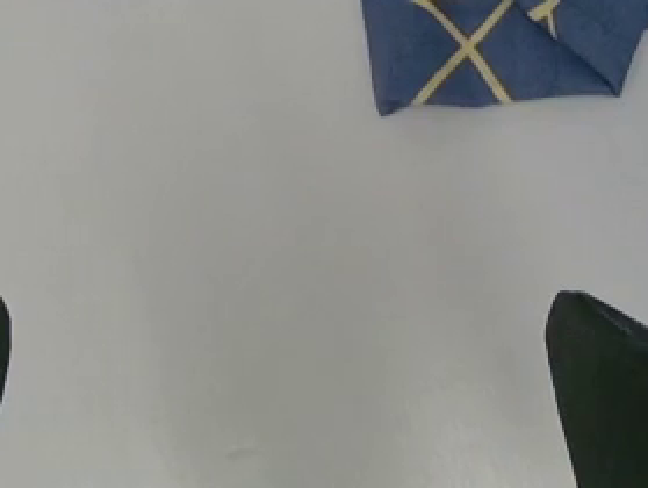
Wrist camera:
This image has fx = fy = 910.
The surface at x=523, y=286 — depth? about 35.1 centimetres
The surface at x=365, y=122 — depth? about 37.9 centimetres
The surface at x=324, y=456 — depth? about 36.9 centimetres
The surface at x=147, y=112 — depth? about 41.2 centimetres
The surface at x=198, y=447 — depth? about 38.7 centimetres
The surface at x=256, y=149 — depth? about 39.2 centimetres
